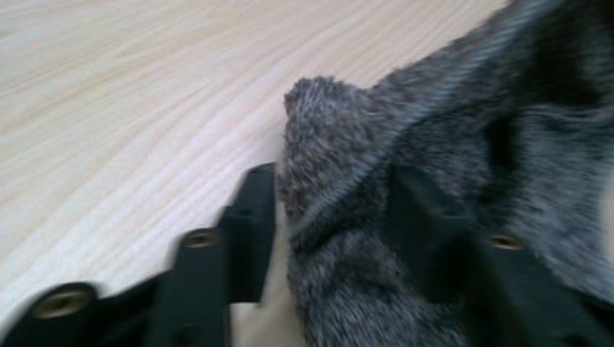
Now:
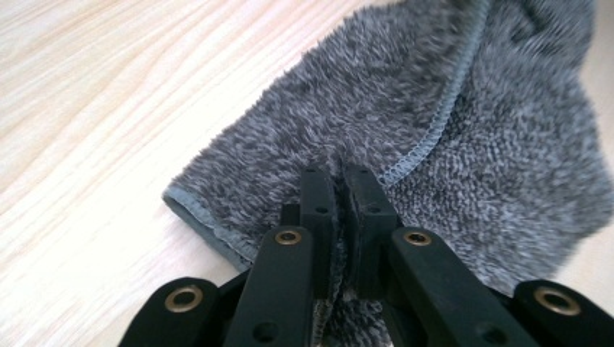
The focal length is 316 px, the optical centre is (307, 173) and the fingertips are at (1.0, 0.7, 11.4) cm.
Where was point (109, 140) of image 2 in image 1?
[103, 227]
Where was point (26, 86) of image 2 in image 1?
[13, 160]
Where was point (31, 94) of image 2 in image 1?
[18, 170]
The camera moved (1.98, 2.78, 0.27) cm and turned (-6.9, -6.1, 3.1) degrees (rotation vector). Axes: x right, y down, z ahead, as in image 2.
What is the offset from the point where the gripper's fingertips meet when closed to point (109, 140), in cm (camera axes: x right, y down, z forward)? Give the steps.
In image 1: (103, 227)
Lens distortion: small
Without the rotation = (103, 227) rotated by (6.9, 6.1, -3.1) degrees = (152, 196)
Disparity in y = 196 − 140 = 56 px
Pixels from centre = 196 − 173 = 23 px
Depth = (focal length × move down − pixels from centre × move ahead) / disparity = (316 × 2.78 − 23 × 0.27) / 56 = (878.48 − 6.21) / 56 = 872.27 / 56 = 15.6 cm
Right of the camera = (x − centre x) × depth / focal length = (109 − 307) × 15.6 / 316 = -9.8 cm
Down from the camera = (y − centre y) × depth / focal length = (140 − 173) × 15.6 / 316 = -1.6 cm
From the fingertips = (right, down, depth) − fingertips = (-9.8, -1.6, 15.6) − (1.0, 0.7, 11.4) = (-10.8, -2.3, 4.2) cm
Would closing now pinch that exact spot? no
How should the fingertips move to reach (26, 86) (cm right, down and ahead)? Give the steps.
In image 1: (13, 160)
Lens distortion: small
Without the rotation = (13, 160) rotated by (6.9, 6.1, -3.1) degrees = (67, 138)
Disparity in y = 138 − 86 = 52 px
Pixels from centre = 138 − 173 = -35 px
Depth = (focal length × move down − pixels from centre × move ahead) / disparity = (316 × 2.78 − (-35) × 0.27) / 52 = (878.48 − (-9.45)) / 52 = 887.93 / 52 = 17.1 cm
Right of the camera ≈ -15.4 cm
Down from the camera ≈ -4.8 cm
From the fingertips = (right, down, depth) − fingertips = (-15.4, -4.8, 17.1) − (1.0, 0.7, 11.4) = (-16.4, -5.5, 5.7) cm
Would closing now pinch that exact spot? no
